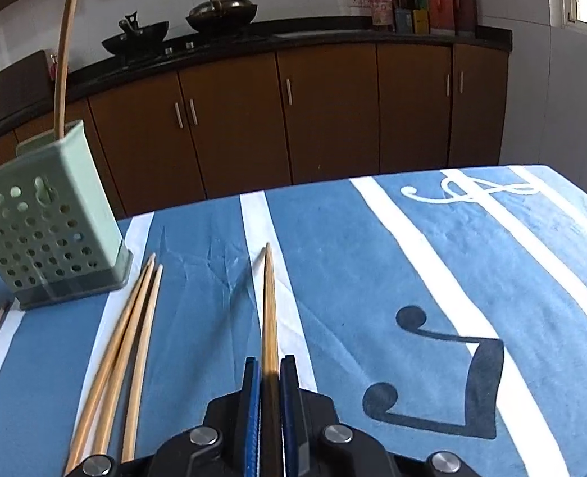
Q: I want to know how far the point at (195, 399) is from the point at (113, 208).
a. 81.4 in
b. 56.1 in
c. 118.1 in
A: b. 56.1 in
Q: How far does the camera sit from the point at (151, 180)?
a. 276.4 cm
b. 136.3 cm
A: b. 136.3 cm
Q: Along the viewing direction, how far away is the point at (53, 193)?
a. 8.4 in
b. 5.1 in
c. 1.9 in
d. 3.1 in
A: a. 8.4 in
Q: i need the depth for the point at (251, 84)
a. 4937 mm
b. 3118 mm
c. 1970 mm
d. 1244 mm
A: d. 1244 mm
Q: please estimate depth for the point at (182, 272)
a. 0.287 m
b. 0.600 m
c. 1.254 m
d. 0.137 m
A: a. 0.287 m
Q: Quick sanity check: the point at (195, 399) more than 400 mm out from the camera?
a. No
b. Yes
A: a. No
